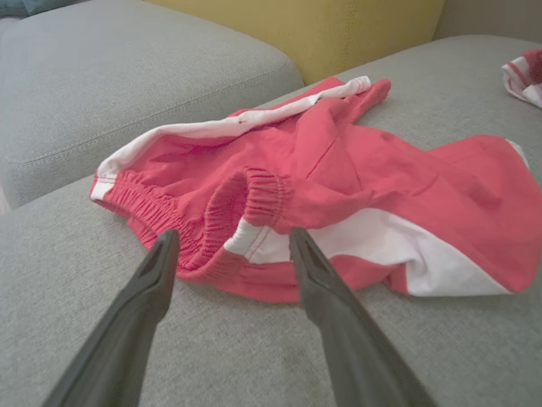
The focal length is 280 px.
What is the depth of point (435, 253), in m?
0.134
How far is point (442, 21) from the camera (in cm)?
58.2
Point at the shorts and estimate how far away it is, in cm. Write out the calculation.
Location: (353, 178)
Edges: (90, 197), (535, 181)
Apparent size = sqrt((535 - 90)^2 + (197 - 181)^2) = 445 px
Actual size: about 28.5 cm
Distance = focal length * actual size / apparent size = 280 * 28.5 / 445 = 17.9 cm
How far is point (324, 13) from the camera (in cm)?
48.4
